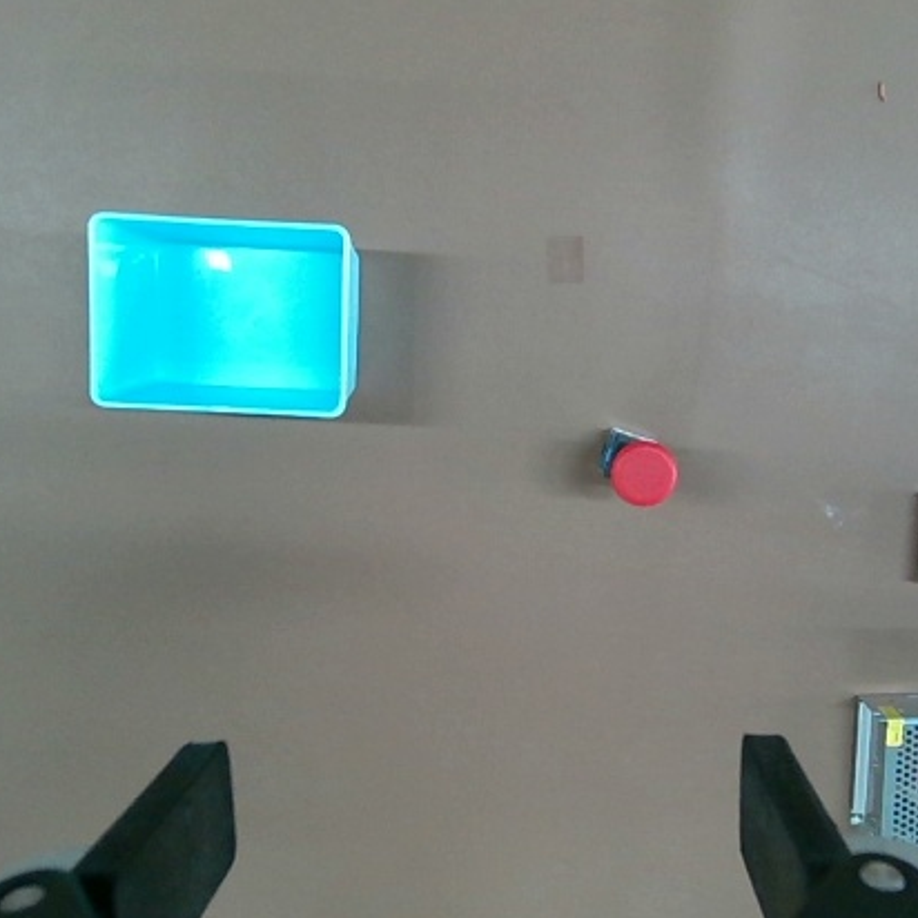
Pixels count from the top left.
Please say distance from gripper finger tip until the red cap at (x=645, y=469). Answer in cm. 34 centimetres.
